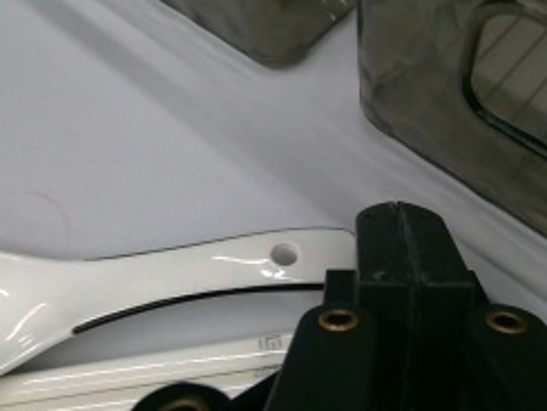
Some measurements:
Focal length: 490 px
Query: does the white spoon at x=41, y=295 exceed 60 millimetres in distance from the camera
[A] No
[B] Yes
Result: [B]
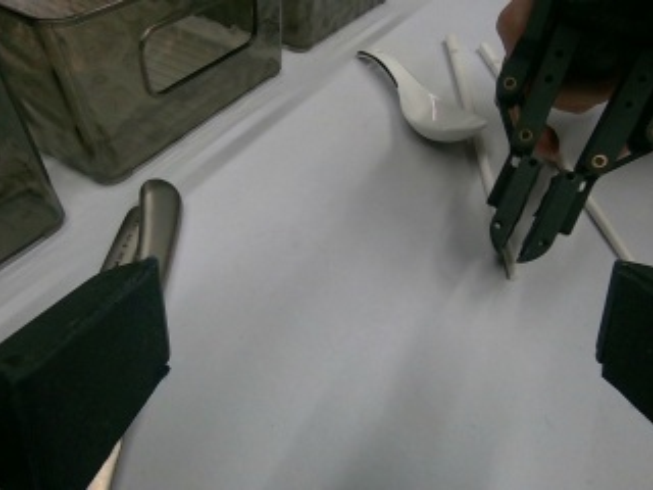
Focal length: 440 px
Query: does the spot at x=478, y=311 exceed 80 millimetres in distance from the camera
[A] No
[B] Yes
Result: [B]
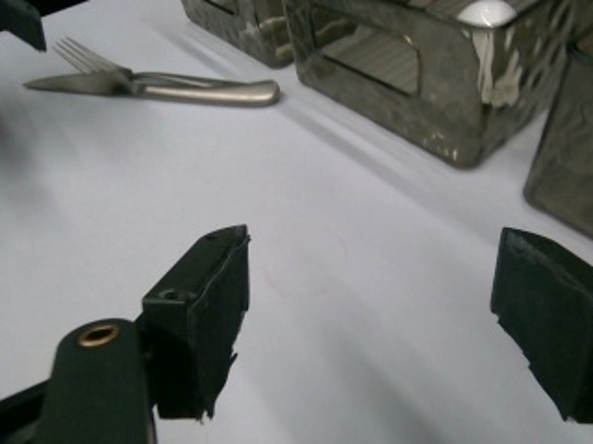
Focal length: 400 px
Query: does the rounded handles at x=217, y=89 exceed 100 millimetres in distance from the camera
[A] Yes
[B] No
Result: [A]
